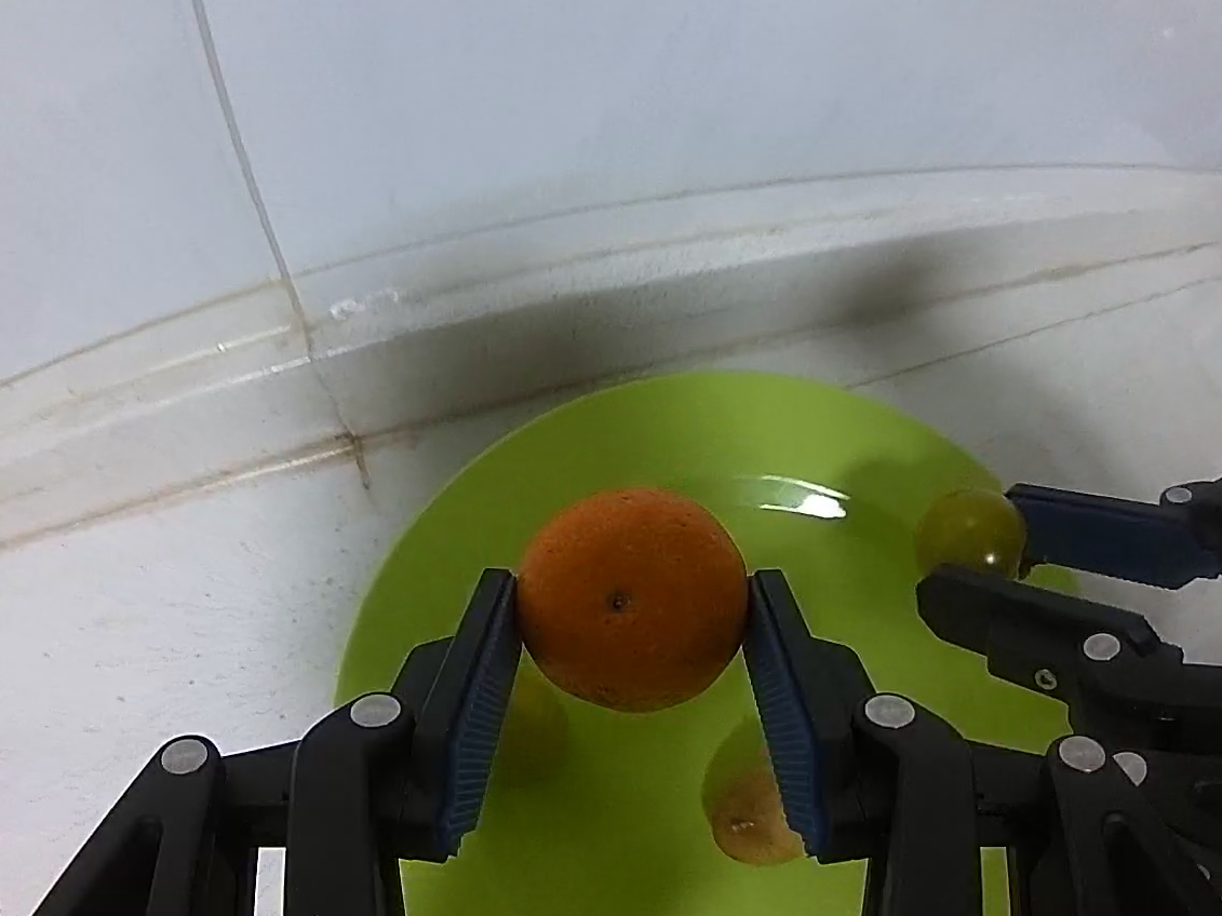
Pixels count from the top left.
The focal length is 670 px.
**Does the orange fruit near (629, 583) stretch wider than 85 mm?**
No.

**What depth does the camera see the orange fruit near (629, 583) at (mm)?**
100 mm.

